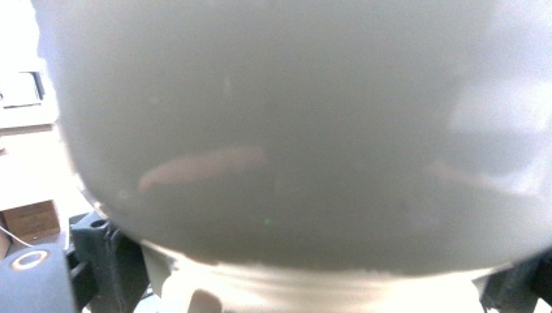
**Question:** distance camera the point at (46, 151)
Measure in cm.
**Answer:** It's 125.2 cm away.

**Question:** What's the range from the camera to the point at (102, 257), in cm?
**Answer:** 7.0 cm from the camera.

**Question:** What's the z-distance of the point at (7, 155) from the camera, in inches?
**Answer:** That's 46.7 in.

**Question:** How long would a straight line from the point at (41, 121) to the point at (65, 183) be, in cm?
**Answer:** approx 30.4 cm

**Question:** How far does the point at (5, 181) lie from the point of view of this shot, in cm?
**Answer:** That's 121.0 cm.

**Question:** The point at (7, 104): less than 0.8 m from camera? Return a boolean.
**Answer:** False

